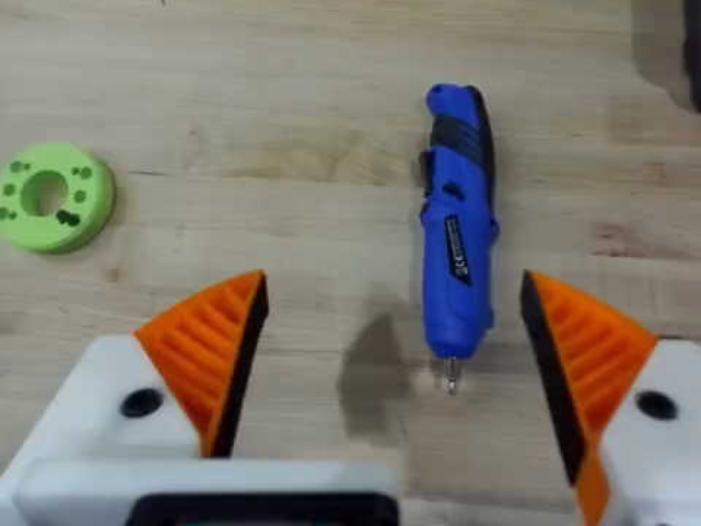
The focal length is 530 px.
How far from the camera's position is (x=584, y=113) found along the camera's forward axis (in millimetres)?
418

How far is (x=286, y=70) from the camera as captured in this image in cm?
45.4

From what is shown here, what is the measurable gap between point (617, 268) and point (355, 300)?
0.199 m

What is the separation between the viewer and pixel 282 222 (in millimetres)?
426

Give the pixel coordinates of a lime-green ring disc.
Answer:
(54, 193)

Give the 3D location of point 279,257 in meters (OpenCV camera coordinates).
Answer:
(-0.054, -0.004, 0.420)

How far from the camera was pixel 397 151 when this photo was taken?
0.428m

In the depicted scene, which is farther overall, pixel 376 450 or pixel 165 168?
pixel 165 168

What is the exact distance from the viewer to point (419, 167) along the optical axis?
42.3 centimetres

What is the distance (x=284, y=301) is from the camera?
0.412 metres

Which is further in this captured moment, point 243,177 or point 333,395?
point 243,177

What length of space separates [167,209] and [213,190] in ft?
0.131

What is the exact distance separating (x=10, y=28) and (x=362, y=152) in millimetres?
336

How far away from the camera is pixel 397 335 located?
1.303 ft

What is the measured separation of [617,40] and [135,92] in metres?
0.408

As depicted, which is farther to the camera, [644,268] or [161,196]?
[161,196]

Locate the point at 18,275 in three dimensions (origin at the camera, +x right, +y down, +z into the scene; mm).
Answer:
(-260, 10, 441)

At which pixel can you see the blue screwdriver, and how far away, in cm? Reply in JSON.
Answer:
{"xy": [454, 219], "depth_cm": 36.7}

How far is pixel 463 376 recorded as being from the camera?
38.6 centimetres
